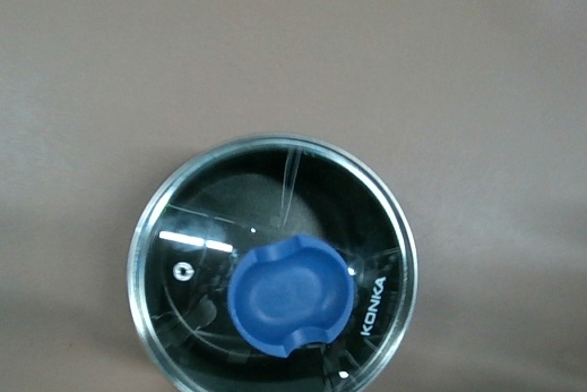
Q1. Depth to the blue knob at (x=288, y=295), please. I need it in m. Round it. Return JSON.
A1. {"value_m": 0.21}

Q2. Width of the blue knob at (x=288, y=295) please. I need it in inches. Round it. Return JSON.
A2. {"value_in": 2}

